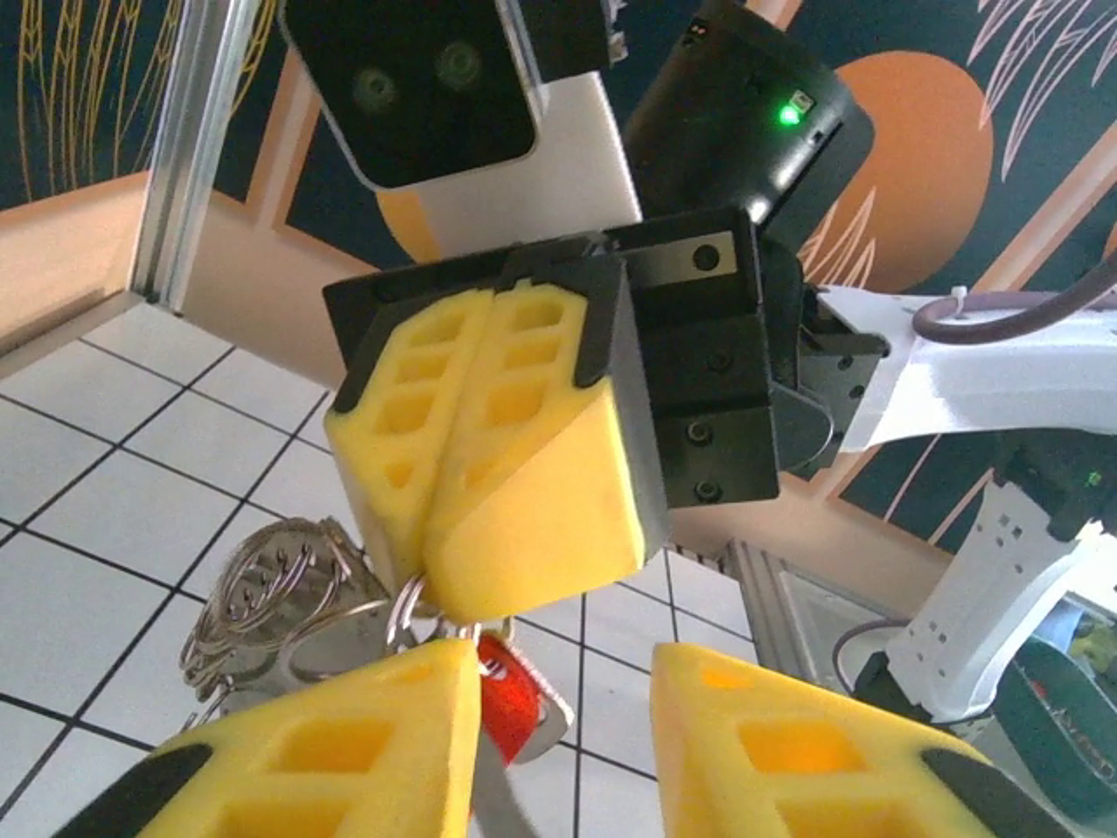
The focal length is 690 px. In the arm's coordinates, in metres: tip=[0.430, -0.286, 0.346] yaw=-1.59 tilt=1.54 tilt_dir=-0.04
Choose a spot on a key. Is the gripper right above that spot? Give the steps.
Key: pixel (508, 695)
Where the gripper would land: (516, 743)
Error right in the picture ≈ -0.001 m
Error up in the picture ≈ 0.010 m
Picture right, in the arm's axes = (cos(yaw), sin(yaw)) = (cos(-1.59), sin(-1.59)) = (-0.019, -1.000)
Picture up, in the arm's axes = (-sin(yaw), cos(yaw)) = (1.000, -0.019)
Move = error right * picture right + error up * picture up = -0.001 * (-0.019, -1.000) + 0.010 * (1.000, -0.019) = (0.010, 0.001) m
Goal = tip + move = (0.430, -0.286) + (0.010, 0.001) = (0.440, -0.285) m
Distance to move = sqrt(0.010^2 + 0.001^2) = 0.010 m
Lined up (within 0.02 m)? 0.010 < 0.02, so yes
